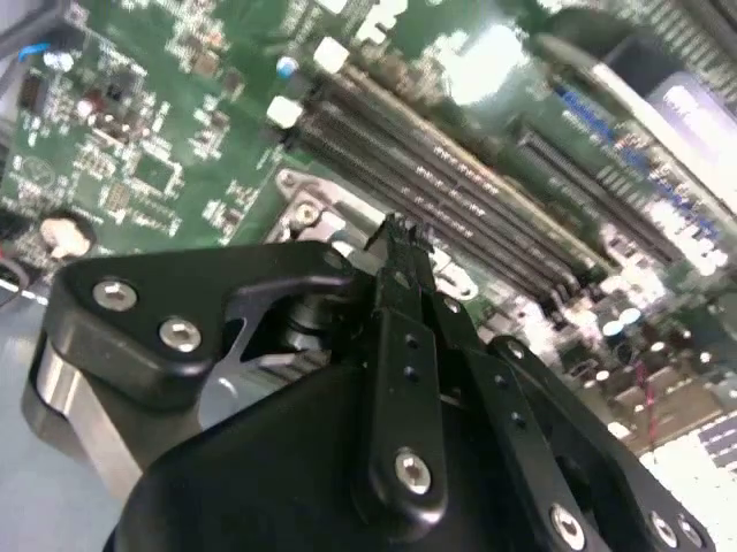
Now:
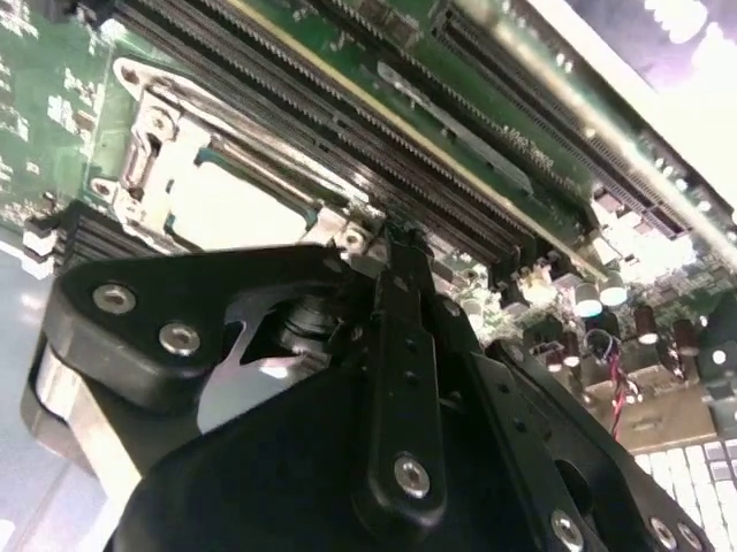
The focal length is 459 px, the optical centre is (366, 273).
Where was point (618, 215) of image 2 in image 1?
[627, 256]
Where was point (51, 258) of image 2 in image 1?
hidden
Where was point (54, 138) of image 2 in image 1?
[198, 232]
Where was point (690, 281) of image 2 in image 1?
[677, 300]
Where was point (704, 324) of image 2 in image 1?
[689, 333]
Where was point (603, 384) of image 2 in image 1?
[630, 391]
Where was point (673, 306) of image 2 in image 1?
[668, 321]
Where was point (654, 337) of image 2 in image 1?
[661, 345]
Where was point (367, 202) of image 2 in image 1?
[451, 263]
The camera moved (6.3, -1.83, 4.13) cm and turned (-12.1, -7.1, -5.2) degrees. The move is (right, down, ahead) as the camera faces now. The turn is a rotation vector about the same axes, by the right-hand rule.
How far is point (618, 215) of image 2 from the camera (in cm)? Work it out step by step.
Same point in image 1: (627, 256)
Lens distortion: small
Corrected for the turn = (627, 256) rotated by (12.1, 7.1, 5.2) degrees = (722, 181)
Shift in x = 722 - 618 = 104 px
Pixels from centre = 722 - 366 = 356 px
Depth = (focal length * move right - pixels from centre * move ahead) / shift = (459 * 6.3 - 356 * 4.13) / 104 = (2891.7 - 1470.28) / 104 = 1421.42 / 104 = 13.7 cm
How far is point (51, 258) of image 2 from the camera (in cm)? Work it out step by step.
Same point in image 1: hidden, so can't triangulate
Depth ≈ 18.7 cm
